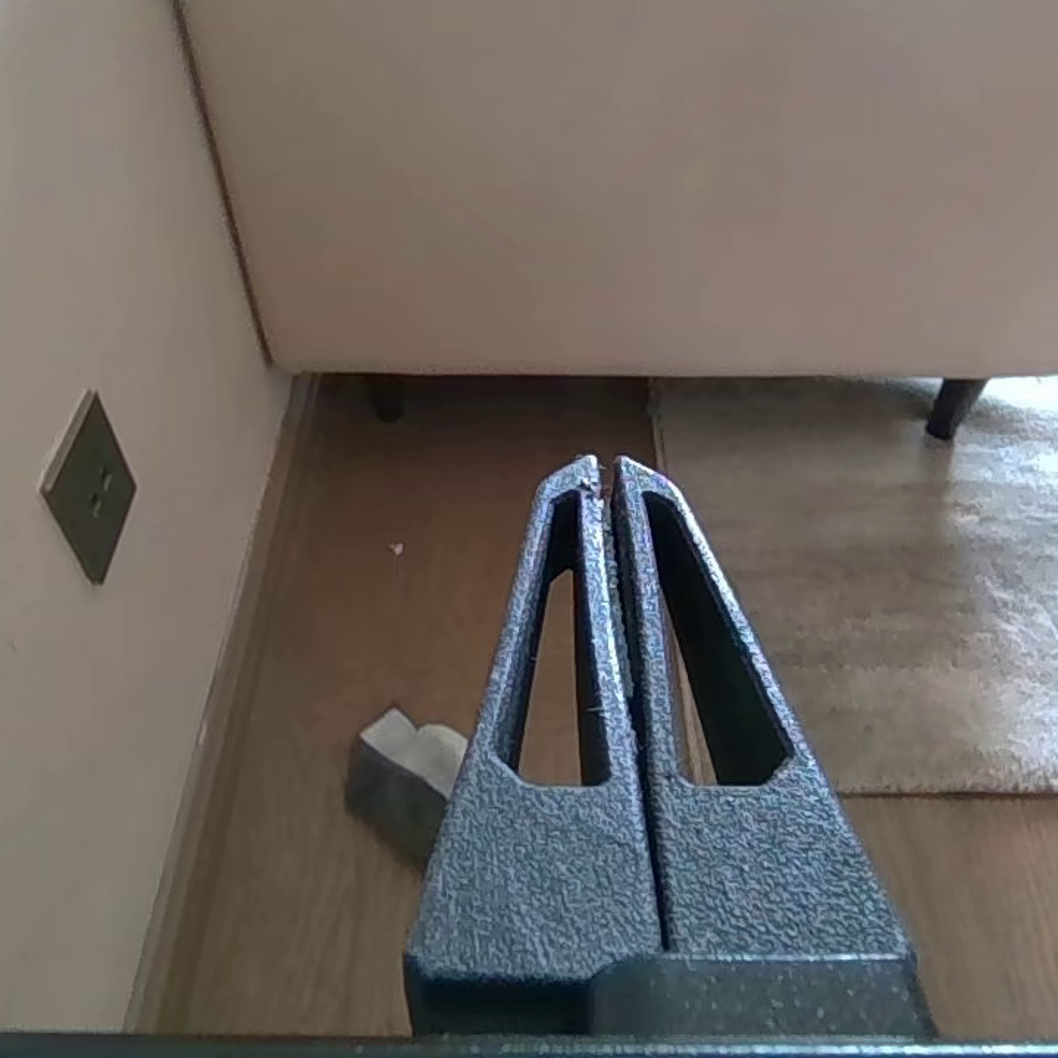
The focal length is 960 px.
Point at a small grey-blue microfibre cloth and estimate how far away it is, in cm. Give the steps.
Pixel: (407, 772)
Endpoints: (379, 837), (415, 725)
Apparent size = sqrt((415 - 379)^2 + (837 - 725)^2) = 118 px
Physical size: about 10.1 cm
Depth = focal length * physical size / apparent size = 960 * 10.1 / 118 = 82.2 cm
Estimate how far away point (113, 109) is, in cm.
59.1
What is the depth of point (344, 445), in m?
1.098
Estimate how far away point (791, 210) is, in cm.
82.0
